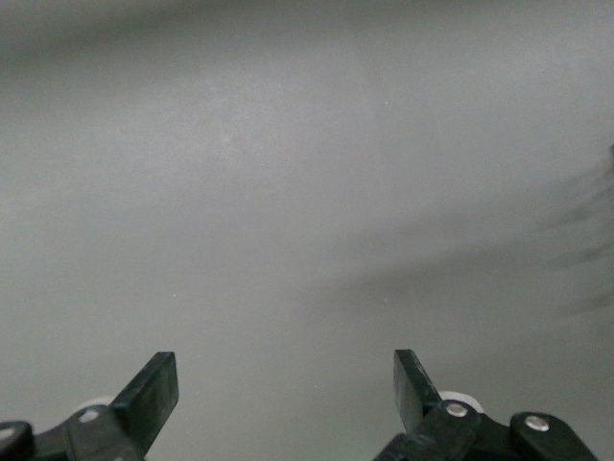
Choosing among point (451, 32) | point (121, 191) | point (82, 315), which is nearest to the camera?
point (451, 32)

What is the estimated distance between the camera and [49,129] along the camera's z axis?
0.53 meters

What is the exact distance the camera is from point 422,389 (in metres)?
0.12

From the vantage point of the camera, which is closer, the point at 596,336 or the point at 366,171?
the point at 366,171

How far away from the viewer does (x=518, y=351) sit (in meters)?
0.59

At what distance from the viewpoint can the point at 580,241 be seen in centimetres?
55.6

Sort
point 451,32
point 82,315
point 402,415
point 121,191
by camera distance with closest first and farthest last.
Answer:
point 402,415 → point 451,32 → point 121,191 → point 82,315

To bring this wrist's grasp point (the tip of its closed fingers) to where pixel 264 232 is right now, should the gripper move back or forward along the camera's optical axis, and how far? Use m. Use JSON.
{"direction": "forward", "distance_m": 0.392}

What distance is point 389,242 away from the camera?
0.56m

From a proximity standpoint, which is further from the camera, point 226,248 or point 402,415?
point 226,248

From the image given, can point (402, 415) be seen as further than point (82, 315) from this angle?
No

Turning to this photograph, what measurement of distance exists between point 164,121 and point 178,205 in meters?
0.12

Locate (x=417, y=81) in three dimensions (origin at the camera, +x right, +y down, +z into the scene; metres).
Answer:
(0.150, -0.213, 0.515)

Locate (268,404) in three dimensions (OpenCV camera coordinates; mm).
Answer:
(-69, 280, 610)

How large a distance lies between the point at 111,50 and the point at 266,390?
1.823 feet

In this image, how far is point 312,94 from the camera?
1.703ft

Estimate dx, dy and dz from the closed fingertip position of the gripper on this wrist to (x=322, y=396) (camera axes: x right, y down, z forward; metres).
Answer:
(0.031, 0.202, 0.442)

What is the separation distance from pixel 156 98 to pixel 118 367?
0.42 meters

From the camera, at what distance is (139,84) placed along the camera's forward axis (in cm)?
51.7

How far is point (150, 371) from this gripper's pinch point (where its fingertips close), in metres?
0.06

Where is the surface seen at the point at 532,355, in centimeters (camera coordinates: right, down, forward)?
(35.7, 19.4, 58.9)

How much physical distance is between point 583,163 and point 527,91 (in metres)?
0.14

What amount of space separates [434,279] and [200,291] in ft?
1.18

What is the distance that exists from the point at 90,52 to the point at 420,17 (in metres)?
0.46

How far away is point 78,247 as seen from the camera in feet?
1.84

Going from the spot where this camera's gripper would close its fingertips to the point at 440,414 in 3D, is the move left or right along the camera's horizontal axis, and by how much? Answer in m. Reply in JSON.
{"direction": "right", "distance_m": 0.048}

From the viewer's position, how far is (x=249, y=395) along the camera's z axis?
607mm
